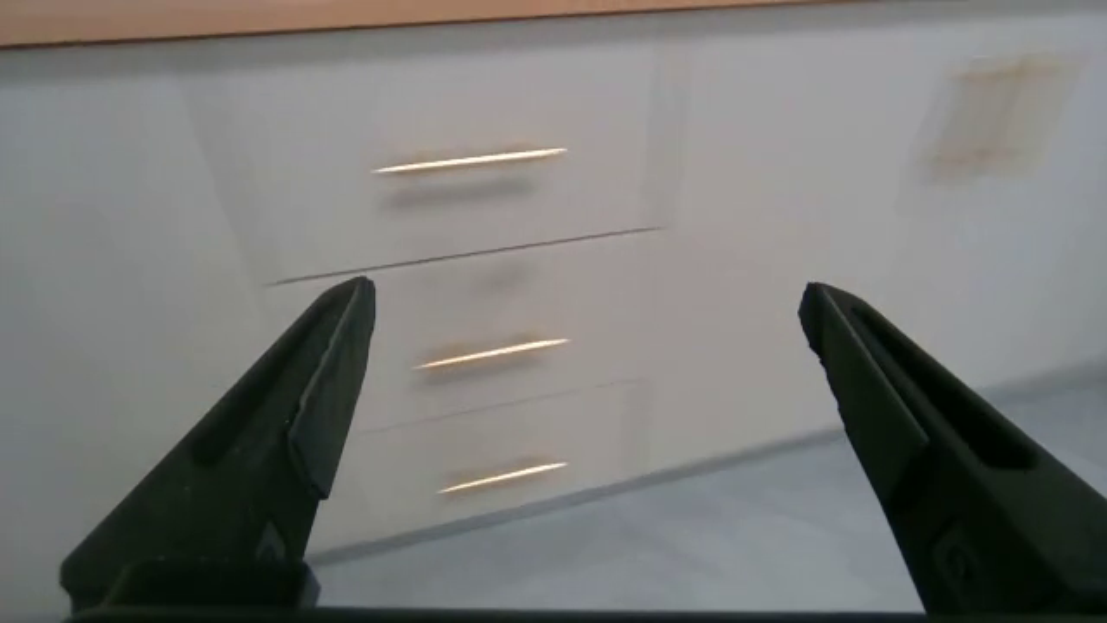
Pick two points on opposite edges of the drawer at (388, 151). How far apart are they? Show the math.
True size ≈ 39.0 cm
Opposite edges: (212, 164), (646, 132)
Apparent size = √((646 − 212)² + (164 − 132)²) = 435 px
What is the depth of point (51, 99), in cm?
40.2
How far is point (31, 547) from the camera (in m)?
0.660
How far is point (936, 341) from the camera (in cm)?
96.1
